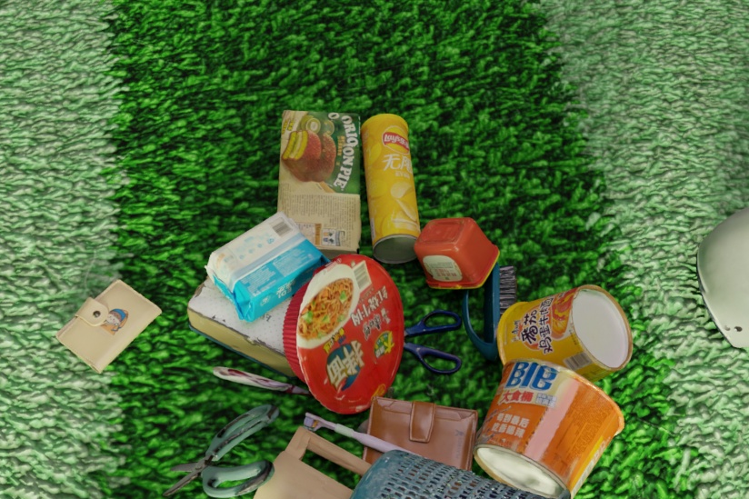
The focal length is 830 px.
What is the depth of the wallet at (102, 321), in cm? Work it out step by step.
Edge pixels: (138, 292), (75, 355)
Real size ~ 11.5 cm
Apparent size = sqrt((138 - 75)**2 + (355 - 292)**2) = 89 px
Distance from the camera = focal length * real size / apparent size = 830 * 11.5 / 89 = 107.2 cm
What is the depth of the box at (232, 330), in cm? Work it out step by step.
Edge pixels: (189, 325), (294, 374)
Real size ~ 14.9 cm
Apparent size = sqrt((294 - 189)**2 + (374 - 325)**2) = 116 px
Distance from the camera = focal length * real size / apparent size = 830 * 14.9 / 116 = 106.6 cm
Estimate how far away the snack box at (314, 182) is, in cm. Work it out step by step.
Edge pixels: (327, 112), (327, 255)
Real size ~ 20.1 cm
Apparent size = 255 - 112 = 143 px
Distance from the camera = focal length * real size / apparent size = 830 * 20.1 / 143 = 116.7 cm
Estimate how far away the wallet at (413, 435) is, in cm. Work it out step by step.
Edge pixels: (363, 423), (474, 441)
Real size ~ 13.4 cm
Apparent size = sqrt((474 - 363)**2 + (441 - 423)**2) = 112 px
Distance from the camera = focal length * real size / apparent size = 830 * 13.4 / 112 = 99.3 cm
